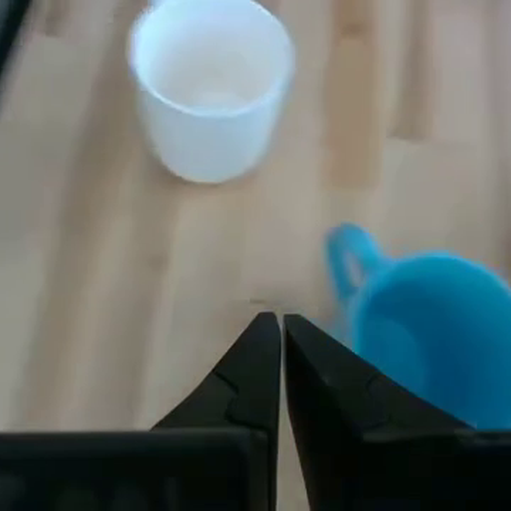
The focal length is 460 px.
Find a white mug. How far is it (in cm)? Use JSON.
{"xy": [210, 44], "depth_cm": 28.6}
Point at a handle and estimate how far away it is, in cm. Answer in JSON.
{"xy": [345, 249], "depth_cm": 31.2}
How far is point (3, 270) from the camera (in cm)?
28.4
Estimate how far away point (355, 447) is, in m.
0.063
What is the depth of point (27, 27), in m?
0.350
